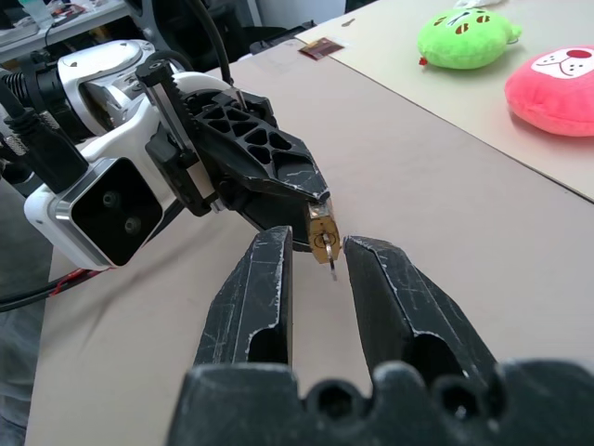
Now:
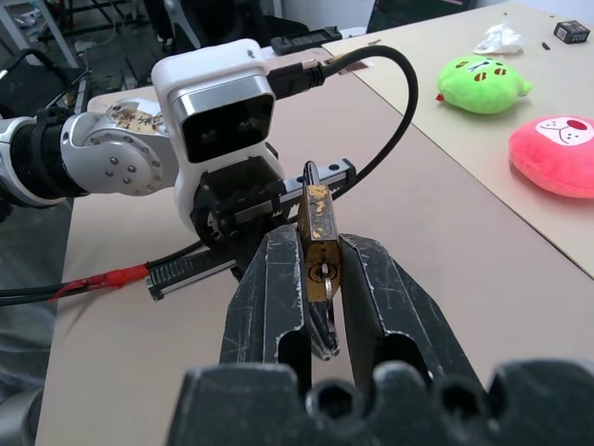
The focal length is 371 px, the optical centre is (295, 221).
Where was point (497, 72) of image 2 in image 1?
[479, 20]
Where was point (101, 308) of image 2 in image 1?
[82, 342]
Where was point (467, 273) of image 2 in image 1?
[479, 240]
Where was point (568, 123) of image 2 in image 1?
[568, 54]
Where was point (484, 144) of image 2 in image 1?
[478, 99]
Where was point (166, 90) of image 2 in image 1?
moved
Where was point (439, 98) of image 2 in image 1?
[422, 62]
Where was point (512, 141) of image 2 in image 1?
[508, 88]
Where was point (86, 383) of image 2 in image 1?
[67, 428]
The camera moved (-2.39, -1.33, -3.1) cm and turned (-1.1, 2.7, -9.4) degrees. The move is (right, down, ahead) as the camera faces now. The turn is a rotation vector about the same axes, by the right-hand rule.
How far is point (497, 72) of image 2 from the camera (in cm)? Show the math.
Same point in image 1: (479, 20)
Lens distortion: small
Corrected for the turn = (479, 20) rotated by (1.1, -2.7, 9.4) degrees = (490, 47)
Disparity in y = 47 - 72 = -25 px
Pixels from centre = 47 - 221 = -174 px
Depth = (focal length * move down - pixels from centre * move ahead) / disparity = (371 * (-1.33) - (-174) * (-3.1)) / (-25) = (-493.43 - 539.4) / (-25) = -1032.83 / (-25) = 41.3 cm
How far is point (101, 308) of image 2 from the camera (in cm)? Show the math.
Same point in image 1: (82, 342)
Lens distortion: small
Corrected for the turn = (82, 342) rotated by (1.1, -2.7, 9.4) degrees = (42, 299)
Disparity in x = 42 - 101 = -59 px
Pixels from centre = 42 - 295 = -253 px
Depth = (focal length * move right - pixels from centre * move ahead) / disparity = (371 * (-2.39) - (-253) * (-3.1)) / (-59) = (-886.69 - 784.3) / (-59) = -1670.99 / (-59) = 28.3 cm
